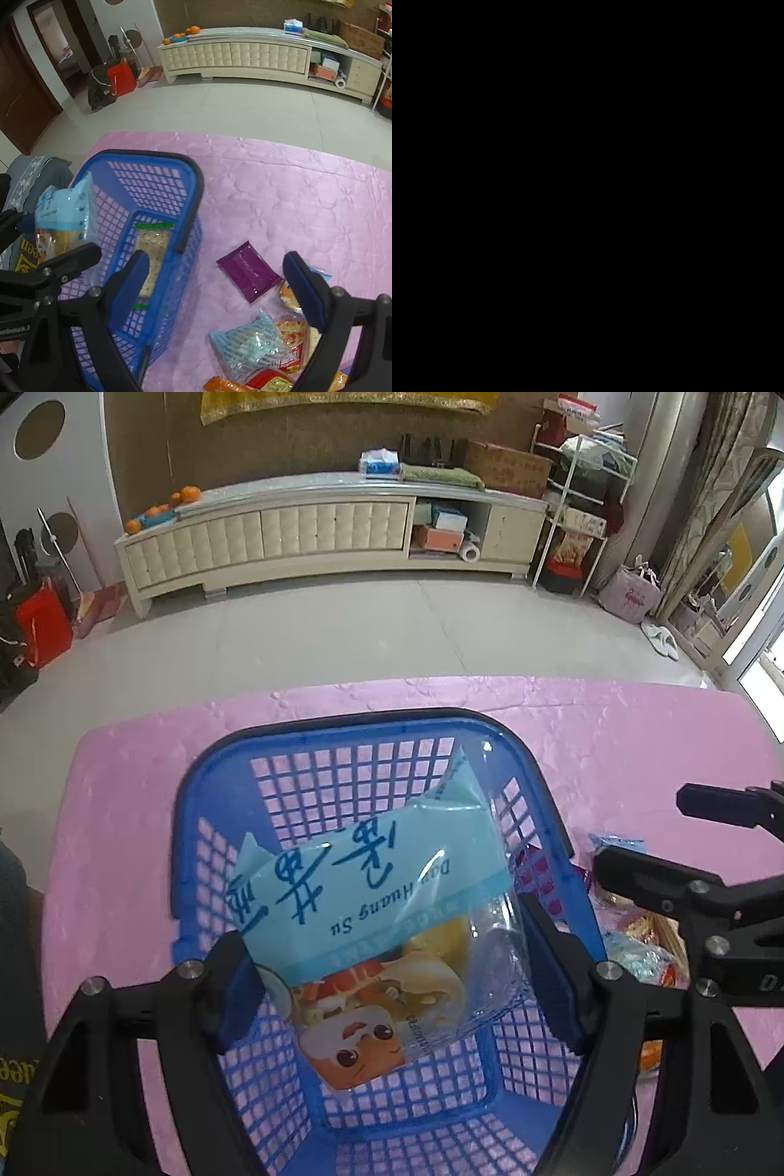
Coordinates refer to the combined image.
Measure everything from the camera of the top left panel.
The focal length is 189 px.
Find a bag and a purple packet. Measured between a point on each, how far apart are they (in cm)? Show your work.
Bag: pixel (64, 217), depth ≈ 12.2 cm
Purple packet: pixel (248, 275), depth ≈ 22.7 cm
Difference across the image ≈ 18.9 cm
Depth difference = 22.7 − 12.2 = 10.5 cm
Straight-line distance = √(difference across the image² + depth difference²) = √(18.9² + 10.5²) = 21.6 cm
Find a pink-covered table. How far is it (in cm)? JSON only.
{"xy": [322, 201], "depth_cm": 26.4}
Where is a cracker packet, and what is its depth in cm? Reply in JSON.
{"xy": [153, 247], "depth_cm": 26.0}
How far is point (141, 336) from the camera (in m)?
0.11
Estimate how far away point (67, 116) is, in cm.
154.7
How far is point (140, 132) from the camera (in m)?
0.40
